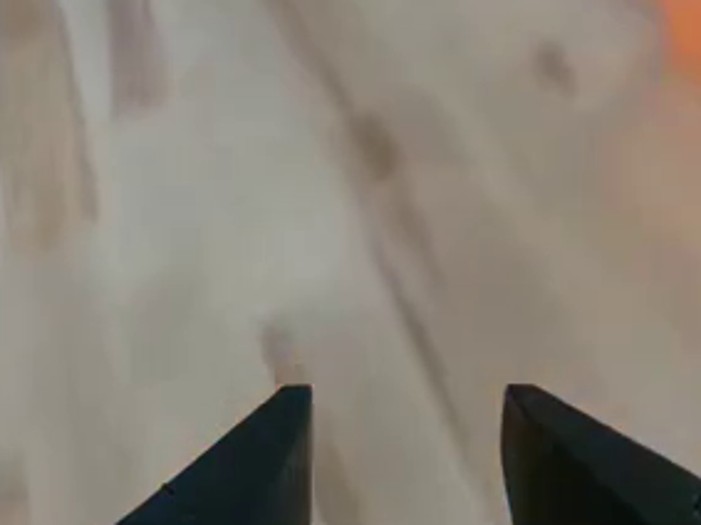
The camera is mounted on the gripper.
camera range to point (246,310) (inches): 10.4
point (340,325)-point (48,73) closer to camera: point (340,325)
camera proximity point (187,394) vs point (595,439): point (595,439)
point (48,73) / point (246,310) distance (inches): 7.3
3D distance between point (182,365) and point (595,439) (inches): 7.5
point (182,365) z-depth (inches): 10.2
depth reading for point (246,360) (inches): 10.0
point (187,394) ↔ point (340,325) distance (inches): 2.1
